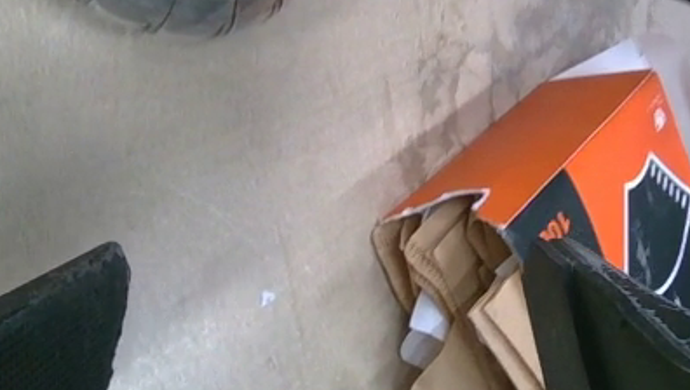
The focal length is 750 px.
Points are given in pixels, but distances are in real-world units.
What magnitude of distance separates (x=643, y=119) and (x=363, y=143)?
0.381 feet

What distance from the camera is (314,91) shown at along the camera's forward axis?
0.817ft

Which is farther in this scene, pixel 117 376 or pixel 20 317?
pixel 117 376

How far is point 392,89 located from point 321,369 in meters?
0.102

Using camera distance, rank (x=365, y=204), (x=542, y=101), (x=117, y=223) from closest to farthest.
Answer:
1. (x=117, y=223)
2. (x=365, y=204)
3. (x=542, y=101)

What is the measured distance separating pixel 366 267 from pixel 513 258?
0.050 meters

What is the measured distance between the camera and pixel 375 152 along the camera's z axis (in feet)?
0.873

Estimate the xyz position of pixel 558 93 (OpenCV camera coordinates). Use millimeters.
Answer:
(92, -44, 316)

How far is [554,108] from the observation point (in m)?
0.300

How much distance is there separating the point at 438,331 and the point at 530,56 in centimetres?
15.2

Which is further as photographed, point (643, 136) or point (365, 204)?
point (643, 136)

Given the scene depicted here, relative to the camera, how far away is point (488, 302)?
0.227 m

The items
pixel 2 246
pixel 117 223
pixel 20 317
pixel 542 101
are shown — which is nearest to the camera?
pixel 20 317

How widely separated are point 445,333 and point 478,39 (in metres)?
0.130

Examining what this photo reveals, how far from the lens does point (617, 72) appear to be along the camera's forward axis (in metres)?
0.313

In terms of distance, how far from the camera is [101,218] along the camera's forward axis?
7.73 inches

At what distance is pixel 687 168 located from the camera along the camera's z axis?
1.029 feet

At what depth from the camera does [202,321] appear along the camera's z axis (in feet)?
0.703

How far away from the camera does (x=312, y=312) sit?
9.51 inches

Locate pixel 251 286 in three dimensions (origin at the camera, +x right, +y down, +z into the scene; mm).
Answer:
(-27, 27, 226)

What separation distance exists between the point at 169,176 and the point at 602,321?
0.135 m

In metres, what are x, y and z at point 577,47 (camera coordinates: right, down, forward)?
(0.119, -0.075, 0.371)

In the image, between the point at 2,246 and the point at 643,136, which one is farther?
the point at 643,136
